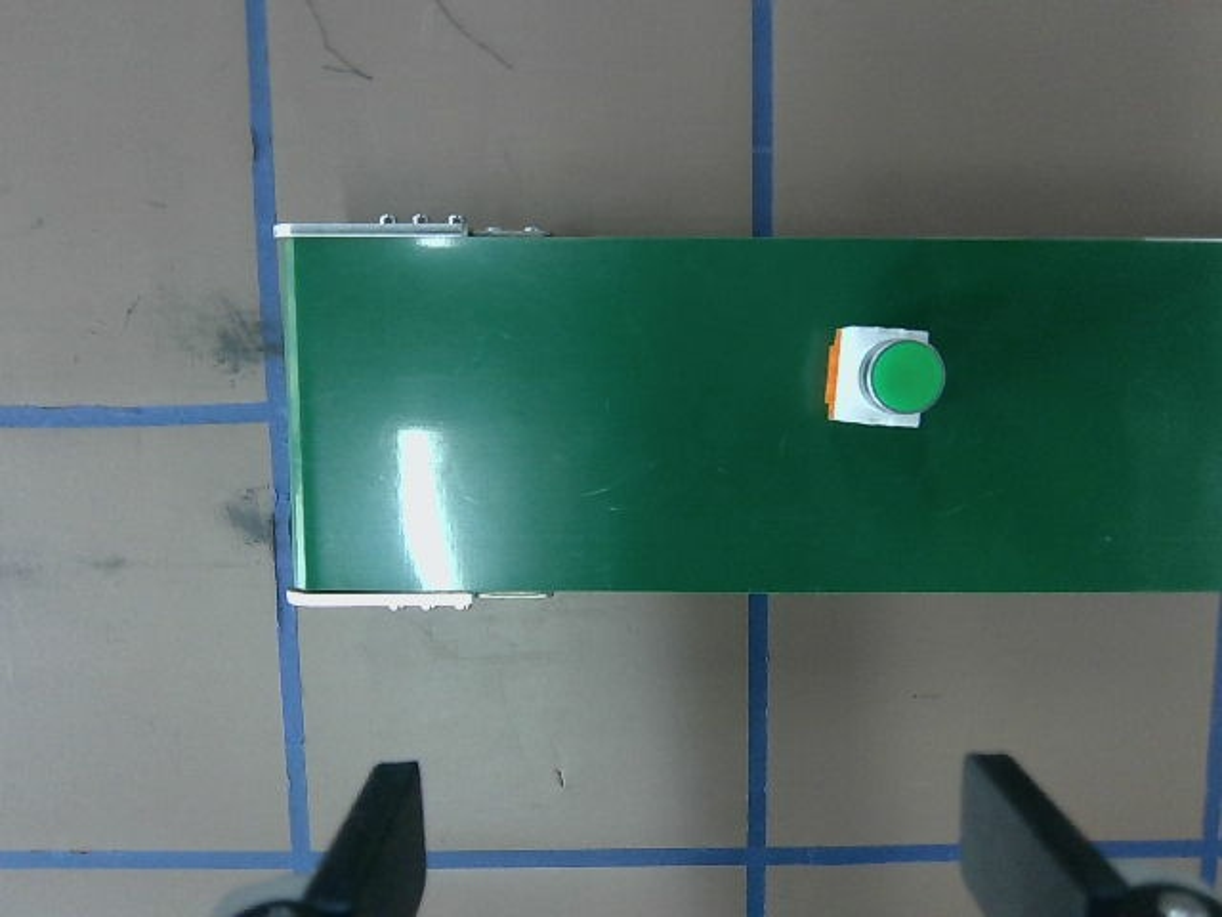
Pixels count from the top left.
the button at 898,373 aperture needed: 2.9 cm.
